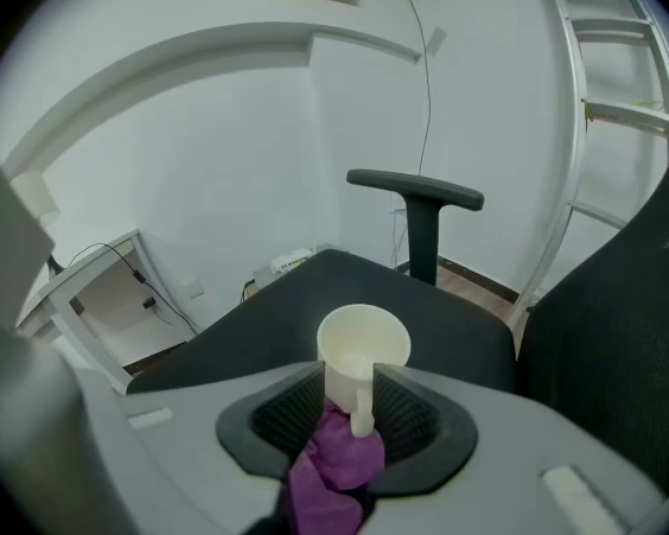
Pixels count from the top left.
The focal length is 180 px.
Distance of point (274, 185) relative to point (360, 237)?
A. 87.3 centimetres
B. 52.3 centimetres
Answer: B
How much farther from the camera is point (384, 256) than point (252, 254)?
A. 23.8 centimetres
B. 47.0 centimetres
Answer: A
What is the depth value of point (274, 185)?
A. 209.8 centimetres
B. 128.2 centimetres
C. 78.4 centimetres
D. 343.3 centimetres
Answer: C
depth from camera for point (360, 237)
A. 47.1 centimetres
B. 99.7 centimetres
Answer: B
